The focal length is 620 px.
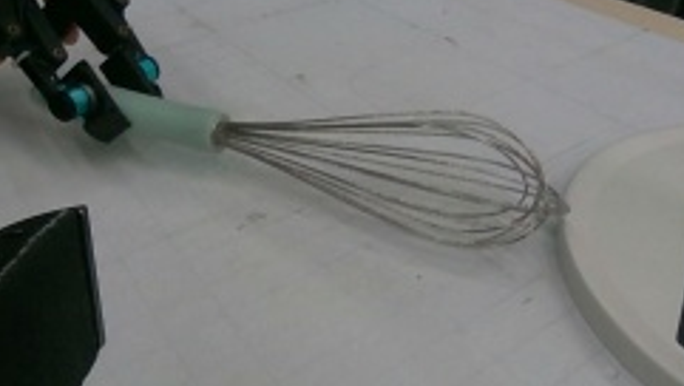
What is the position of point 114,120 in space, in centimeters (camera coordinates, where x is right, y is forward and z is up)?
(-11.4, 30.8, 3.6)

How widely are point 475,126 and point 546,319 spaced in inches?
5.65

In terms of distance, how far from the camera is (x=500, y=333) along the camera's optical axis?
9.23 inches

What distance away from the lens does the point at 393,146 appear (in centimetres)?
34.0

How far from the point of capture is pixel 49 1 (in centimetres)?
33.5

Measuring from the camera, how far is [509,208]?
295 millimetres

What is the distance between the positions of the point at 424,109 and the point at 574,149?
0.09 meters

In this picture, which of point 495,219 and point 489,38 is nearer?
point 495,219

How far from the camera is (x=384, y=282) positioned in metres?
0.26

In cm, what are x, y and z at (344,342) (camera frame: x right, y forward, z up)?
(0.1, 23.2, -5.6)

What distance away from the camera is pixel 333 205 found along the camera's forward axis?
0.982 feet

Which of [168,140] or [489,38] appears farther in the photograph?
[489,38]

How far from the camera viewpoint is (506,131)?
35.0 centimetres

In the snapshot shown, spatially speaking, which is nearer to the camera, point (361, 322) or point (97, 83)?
point (361, 322)

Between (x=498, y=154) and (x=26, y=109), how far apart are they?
0.941ft

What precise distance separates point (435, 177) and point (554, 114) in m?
0.10

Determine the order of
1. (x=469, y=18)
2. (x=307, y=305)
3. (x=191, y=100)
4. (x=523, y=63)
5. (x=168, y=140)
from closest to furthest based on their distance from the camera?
(x=307, y=305), (x=168, y=140), (x=191, y=100), (x=523, y=63), (x=469, y=18)

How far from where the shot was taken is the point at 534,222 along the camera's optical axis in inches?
11.25

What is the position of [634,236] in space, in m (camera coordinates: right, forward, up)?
(0.122, 0.261, -0.018)

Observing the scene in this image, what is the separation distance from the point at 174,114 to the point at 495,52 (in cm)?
23.5

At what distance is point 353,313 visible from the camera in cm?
24.4

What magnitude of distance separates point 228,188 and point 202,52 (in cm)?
17.2

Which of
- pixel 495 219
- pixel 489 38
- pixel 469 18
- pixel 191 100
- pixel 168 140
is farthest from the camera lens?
pixel 469 18
